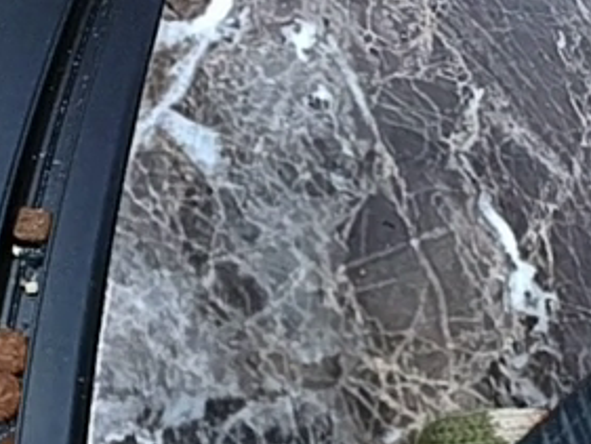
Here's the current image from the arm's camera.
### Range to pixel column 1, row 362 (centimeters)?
11.1 cm

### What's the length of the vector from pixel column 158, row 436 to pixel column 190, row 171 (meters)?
0.050 m

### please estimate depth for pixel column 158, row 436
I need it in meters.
0.108 m

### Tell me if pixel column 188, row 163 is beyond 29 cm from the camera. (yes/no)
no

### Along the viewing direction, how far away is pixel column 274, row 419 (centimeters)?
11.5 cm

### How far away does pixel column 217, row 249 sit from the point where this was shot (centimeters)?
12.8 cm

